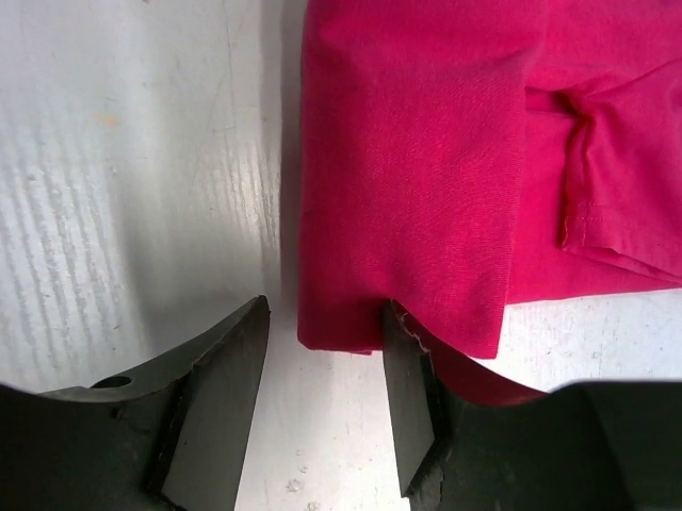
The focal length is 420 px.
[request] the spot at pixel (11, 310) or the spot at pixel (514, 39) nearer to camera
[reply] the spot at pixel (11, 310)
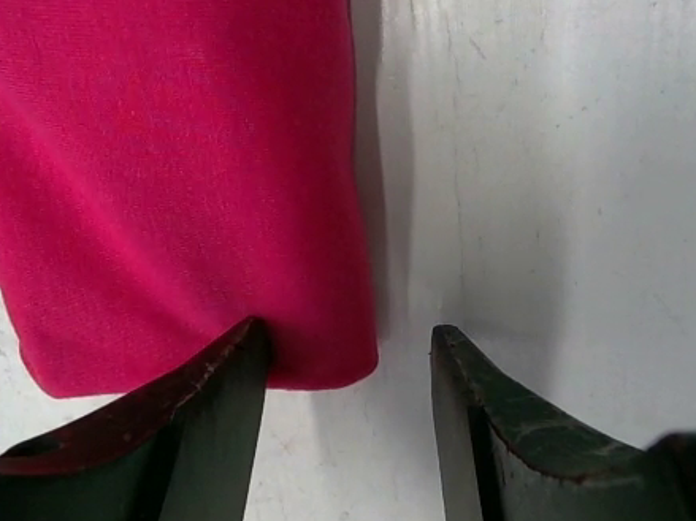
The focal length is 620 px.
[request] the spot at pixel (646, 81) or the spot at pixel (557, 414) nearer to camera
[reply] the spot at pixel (557, 414)
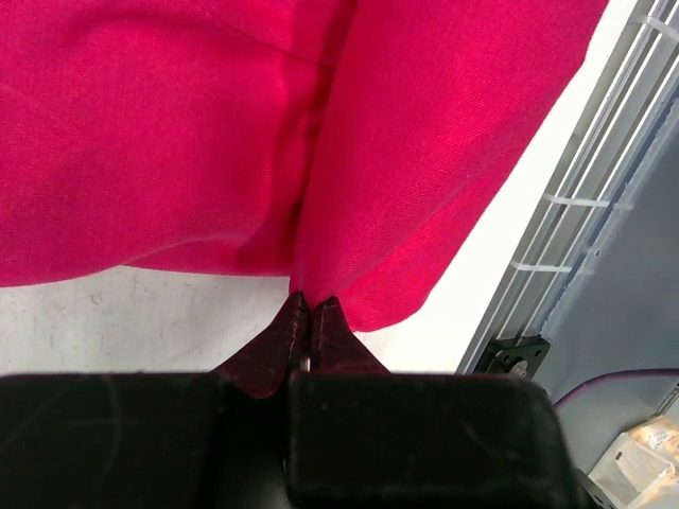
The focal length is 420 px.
[request] the spot at pixel (45, 161) or the spot at pixel (570, 130) nearer to camera
[reply] the spot at pixel (45, 161)
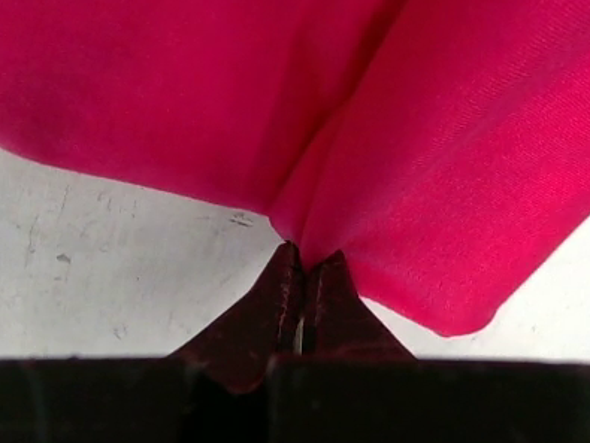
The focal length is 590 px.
[request] the spot at pixel (268, 38) or the spot at pixel (502, 24) nearer to camera
[reply] the spot at pixel (502, 24)
